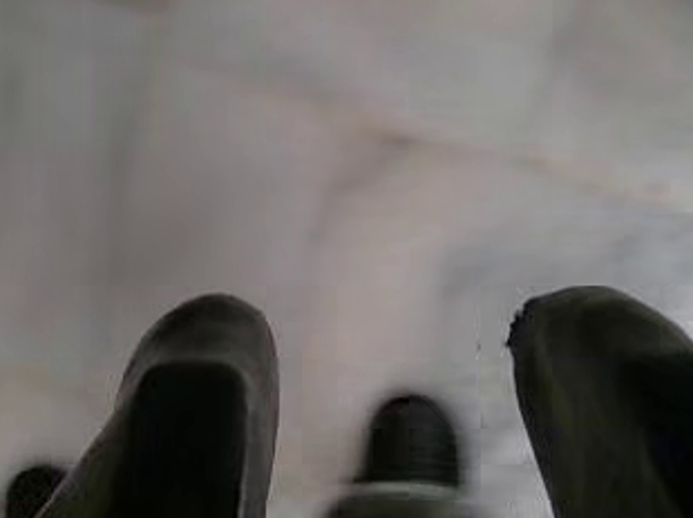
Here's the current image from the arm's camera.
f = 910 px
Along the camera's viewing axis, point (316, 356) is 63.8 cm out.
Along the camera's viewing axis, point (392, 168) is 64.5 cm out.
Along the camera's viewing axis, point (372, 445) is 62.7 cm out.
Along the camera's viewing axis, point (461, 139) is 64.2 cm out.
